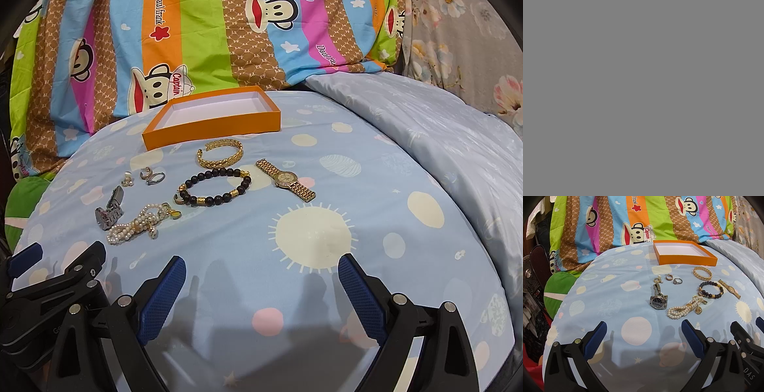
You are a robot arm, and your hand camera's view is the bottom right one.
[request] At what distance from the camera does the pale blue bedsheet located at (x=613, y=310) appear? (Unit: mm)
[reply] I'd say 162 mm.
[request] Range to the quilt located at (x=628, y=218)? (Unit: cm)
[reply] Depth: 43.1 cm.
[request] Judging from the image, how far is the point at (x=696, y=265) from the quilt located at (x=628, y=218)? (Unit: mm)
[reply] Straight line: 493 mm.
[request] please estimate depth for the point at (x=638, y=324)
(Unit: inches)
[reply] That's 5.5 in.
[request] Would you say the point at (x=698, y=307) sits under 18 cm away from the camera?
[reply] yes
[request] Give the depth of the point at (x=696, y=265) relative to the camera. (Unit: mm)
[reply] 241 mm.
